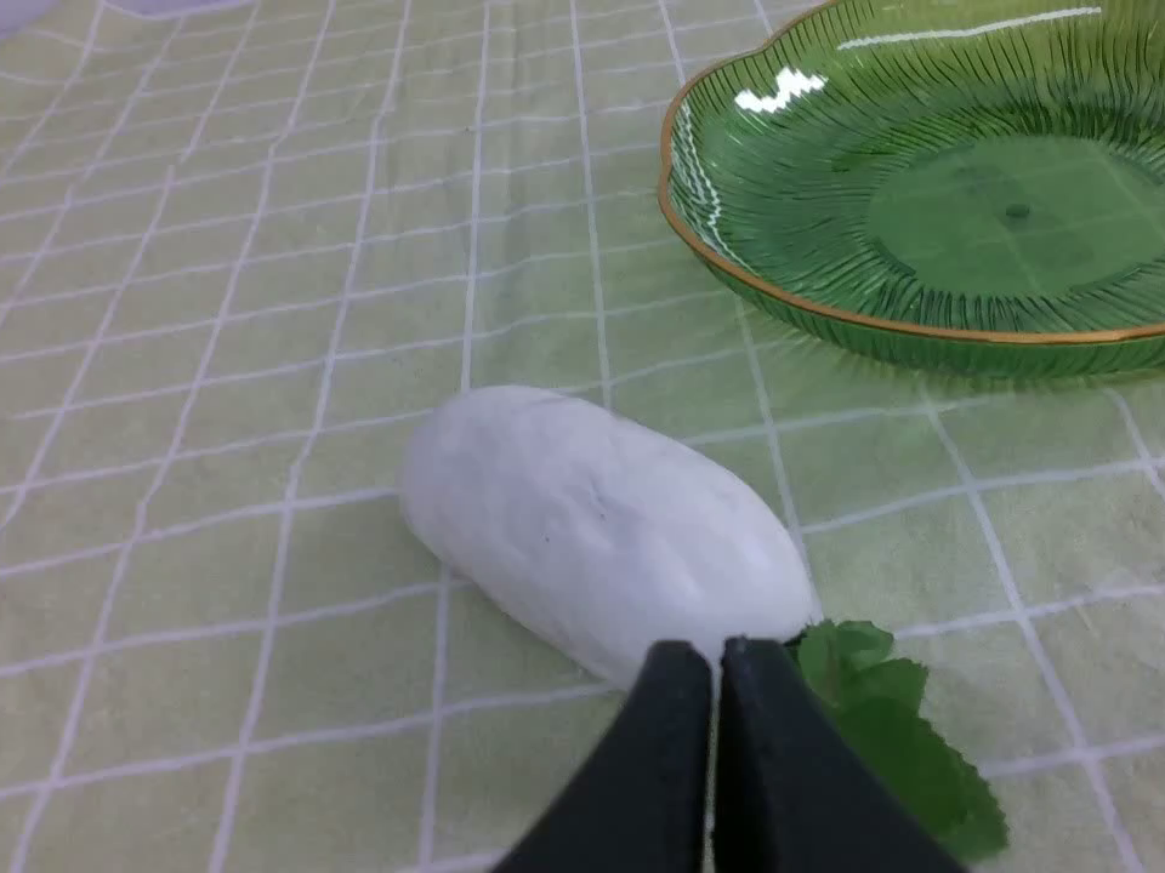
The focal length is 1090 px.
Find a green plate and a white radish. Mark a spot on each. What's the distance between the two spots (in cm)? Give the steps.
Green plate: pixel (1022, 186), depth ≈ 39.9 cm
White radish: pixel (613, 537), depth ≈ 23.6 cm
Offset in the image plane ≈ 17.9 cm
Depth offset = 39.9 - 23.6 = 16.3 cm
Distance = √(offset in the image plane² + depth offset²) = √(17.9² + 16.3²) = 24.2 cm
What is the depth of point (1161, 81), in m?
0.410
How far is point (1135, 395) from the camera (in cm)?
31.2
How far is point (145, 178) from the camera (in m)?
0.510
